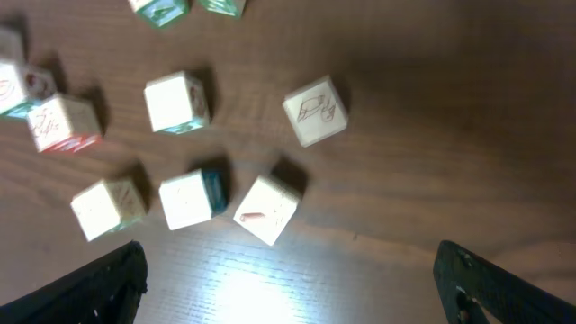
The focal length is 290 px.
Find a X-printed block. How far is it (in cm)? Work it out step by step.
Location: (63, 121)
Edge pixels: (53, 96), (74, 152)
Size in pixels = √((74 - 53)² + (152 - 96)²) = 60 px
Real size ≈ 4.3 cm
Depth = focal length × real size / size in pixels = 290 × 4.3 / 60 = 20.8 cm
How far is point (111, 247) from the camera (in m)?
0.23
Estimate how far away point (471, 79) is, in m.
0.19
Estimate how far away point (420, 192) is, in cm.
19.5
